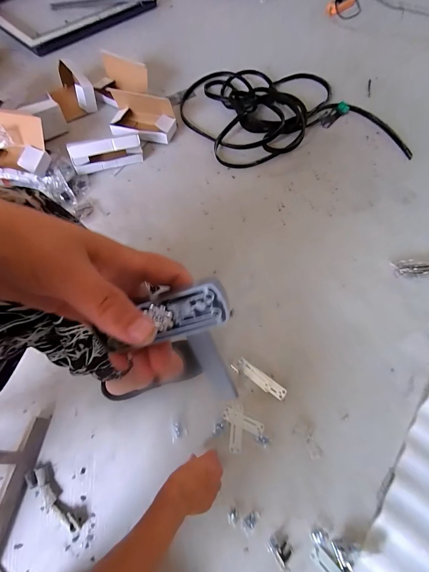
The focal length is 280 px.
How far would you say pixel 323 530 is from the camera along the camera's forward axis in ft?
1.751

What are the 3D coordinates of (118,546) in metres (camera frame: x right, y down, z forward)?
(-0.115, 0.313, 0.331)

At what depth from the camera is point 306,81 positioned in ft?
3.737

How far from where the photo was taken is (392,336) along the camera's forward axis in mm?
701

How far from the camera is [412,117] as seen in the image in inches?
43.02

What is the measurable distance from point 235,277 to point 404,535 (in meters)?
0.625

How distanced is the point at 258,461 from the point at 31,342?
1.686 feet

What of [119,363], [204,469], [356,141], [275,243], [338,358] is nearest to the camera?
[119,363]

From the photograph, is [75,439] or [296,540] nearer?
[296,540]

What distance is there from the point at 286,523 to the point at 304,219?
75.8cm

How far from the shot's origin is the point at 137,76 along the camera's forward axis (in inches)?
41.14

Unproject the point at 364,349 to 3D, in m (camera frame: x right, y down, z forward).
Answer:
(0.373, 0.159, 0.683)

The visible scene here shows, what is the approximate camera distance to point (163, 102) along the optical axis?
948 millimetres

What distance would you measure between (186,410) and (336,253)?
591 millimetres

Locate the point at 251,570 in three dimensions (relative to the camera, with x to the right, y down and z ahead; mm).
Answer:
(69, 532, 514)

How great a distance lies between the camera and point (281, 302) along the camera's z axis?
0.725m

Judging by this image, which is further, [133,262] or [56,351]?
[56,351]

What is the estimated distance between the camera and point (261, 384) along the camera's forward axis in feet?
2.126

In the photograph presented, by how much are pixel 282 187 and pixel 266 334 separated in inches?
20.15

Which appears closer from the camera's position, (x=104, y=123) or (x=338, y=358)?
(x=338, y=358)

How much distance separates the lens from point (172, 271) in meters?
0.189

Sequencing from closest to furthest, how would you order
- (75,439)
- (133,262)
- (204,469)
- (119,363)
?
1. (133,262)
2. (119,363)
3. (204,469)
4. (75,439)

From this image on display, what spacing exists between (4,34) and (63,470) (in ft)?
6.352
